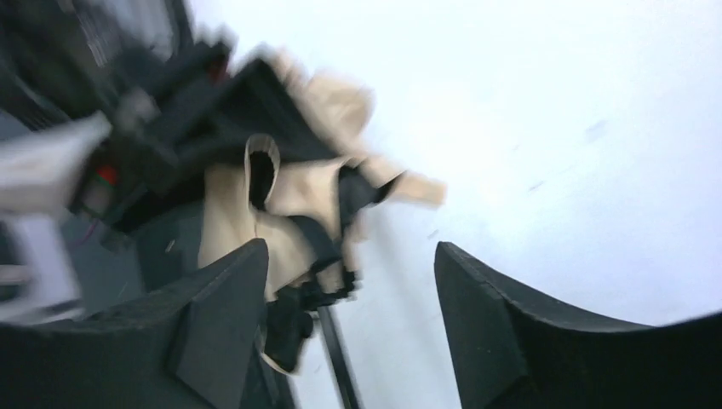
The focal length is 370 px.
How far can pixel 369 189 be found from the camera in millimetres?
194

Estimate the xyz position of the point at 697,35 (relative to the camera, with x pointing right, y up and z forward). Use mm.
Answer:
(393, 195, 424)

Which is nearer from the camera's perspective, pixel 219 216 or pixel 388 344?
pixel 219 216

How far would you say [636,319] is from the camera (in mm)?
392

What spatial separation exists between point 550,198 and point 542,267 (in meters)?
0.080

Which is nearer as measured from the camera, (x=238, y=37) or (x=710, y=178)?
(x=710, y=178)

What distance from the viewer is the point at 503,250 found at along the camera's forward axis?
0.429 metres

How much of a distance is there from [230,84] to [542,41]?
1.423 ft

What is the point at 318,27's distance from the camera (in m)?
0.523

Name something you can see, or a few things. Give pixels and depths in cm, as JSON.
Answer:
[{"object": "canopy", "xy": [290, 188], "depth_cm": 18.6}]

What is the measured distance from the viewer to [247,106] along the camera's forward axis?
0.191m

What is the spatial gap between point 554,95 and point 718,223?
21.9 cm

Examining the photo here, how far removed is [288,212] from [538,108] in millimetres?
385

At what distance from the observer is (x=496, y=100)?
459mm

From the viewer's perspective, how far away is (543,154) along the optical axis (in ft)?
1.436

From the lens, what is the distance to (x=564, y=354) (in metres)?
0.059

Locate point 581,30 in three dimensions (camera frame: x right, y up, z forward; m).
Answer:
(0.275, 0.214, 0.451)

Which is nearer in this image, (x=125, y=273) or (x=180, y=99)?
(x=180, y=99)
